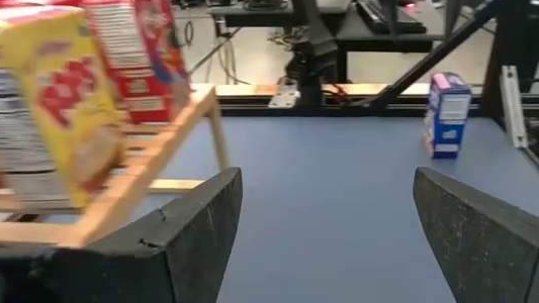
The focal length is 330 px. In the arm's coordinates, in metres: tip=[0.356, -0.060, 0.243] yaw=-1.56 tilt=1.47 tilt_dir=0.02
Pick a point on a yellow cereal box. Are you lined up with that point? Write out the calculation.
Yellow cereal box: pixel (46, 119)
Going straight down, the gripper lands: below the picture
Error right in the picture ≈ -0.161 m
Error up in the picture ≈ 0.082 m
Picture right, in the arm's axes = (cos(yaw), sin(yaw)) = (cos(-1.56), sin(-1.56)) = (0.011, -1.000)
Picture up, in the arm's axes = (-sin(yaw), cos(yaw)) = (1.000, 0.011)
Move = error right * picture right + error up * picture up = -0.161 * (0.011, -1.000) + 0.082 * (1.000, 0.011) = (0.080, 0.162) m
New position = tip + move = (0.356, -0.060) + (0.080, 0.162) = (0.436, 0.102) m
Distance to move = sqrt(0.080^2 + 0.162^2) = 0.181 m
Lined up (within 0.02 m)? 0.181 >= 0.02, so no
